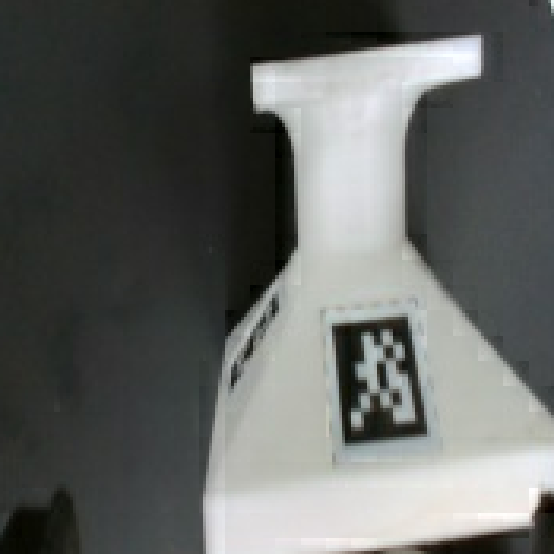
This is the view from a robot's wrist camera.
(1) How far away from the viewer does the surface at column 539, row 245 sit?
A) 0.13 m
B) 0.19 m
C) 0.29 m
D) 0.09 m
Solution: B) 0.19 m
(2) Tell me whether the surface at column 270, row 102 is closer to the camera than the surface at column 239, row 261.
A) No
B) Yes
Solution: B) Yes
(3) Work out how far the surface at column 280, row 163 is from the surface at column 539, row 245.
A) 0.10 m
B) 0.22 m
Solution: A) 0.10 m
